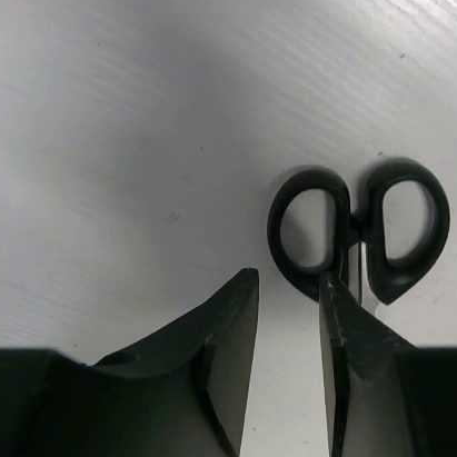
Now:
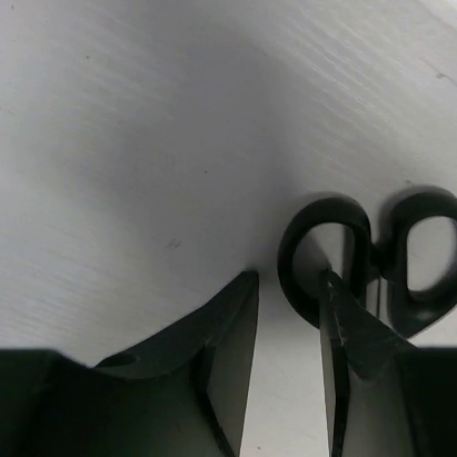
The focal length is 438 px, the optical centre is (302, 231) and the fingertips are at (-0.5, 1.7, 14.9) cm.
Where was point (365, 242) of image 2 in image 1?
[345, 212]
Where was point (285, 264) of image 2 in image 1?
[274, 233]
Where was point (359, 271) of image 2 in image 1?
[341, 237]
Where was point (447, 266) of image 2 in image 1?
[419, 233]
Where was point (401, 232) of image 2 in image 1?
[376, 197]
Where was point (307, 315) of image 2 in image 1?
[296, 281]
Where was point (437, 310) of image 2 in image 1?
[413, 275]
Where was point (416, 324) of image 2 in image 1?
[395, 289]
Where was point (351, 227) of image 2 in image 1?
[332, 193]
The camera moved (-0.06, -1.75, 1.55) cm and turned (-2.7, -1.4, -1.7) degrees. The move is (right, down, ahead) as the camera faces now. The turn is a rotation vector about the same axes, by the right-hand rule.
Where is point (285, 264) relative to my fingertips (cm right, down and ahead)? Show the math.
Same point in image 1: (274, 233)
Lens distortion: small
Corrected for the turn = (274, 233) rotated by (2.7, 1.4, 1.7) degrees = (285, 212)
Parallax in y = 212 - 264 = -52 px
Pixels from centre = 212 - 231 = -19 px
Depth = (focal length * move down - pixels from centre * move ahead) / parallax = (438 * (-1.75) - (-19) * 1.55) / (-52) = (-766.5 - (-29.45)) / (-52) = -737.05 / (-52) = 14.2 cm
Right of the camera = (x - centre x) * depth / focal length = (285 - 302) * 14.2 / 438 = -0.6 cm
Down from the camera = (y - centre y) * depth / focal length = (264 - 231) * 14.2 / 438 = 1.1 cm
From the fingertips = (right, down, depth) - fingertips = (-0.6, 1.1, 14.2) - (-0.5, 1.7, 14.9) = (-0.1, -0.6, -0.7) cm
Between the fingers? yes
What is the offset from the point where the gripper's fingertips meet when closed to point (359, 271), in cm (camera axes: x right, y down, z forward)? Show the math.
Same point in image 1: (341, 237)
Lens distortion: small
Corrected for the turn = (341, 237) rotated by (2.7, 1.4, 1.7) degrees = (352, 218)
Parallax in y = 218 - 271 = -53 px
Pixels from centre = 218 - 231 = -13 px
Depth = (focal length * move down - pixels from centre * move ahead) / parallax = (438 * (-1.75) - (-13) * 1.55) / (-53) = (-766.5 - (-20.15)) / (-53) = -746.35 / (-53) = 14.1 cm
Right of the camera = (x - centre x) * depth / focal length = (359 - 302) * 14.1 / 438 = 1.8 cm
Down from the camera = (y - centre y) * depth / focal length = (271 - 231) * 14.1 / 438 = 1.3 cm
From the fingertips = (right, down, depth) - fingertips = (1.8, 1.3, 14.1) - (-0.5, 1.7, 14.9) = (2.3, -0.4, -0.8) cm
Between the fingers? maybe
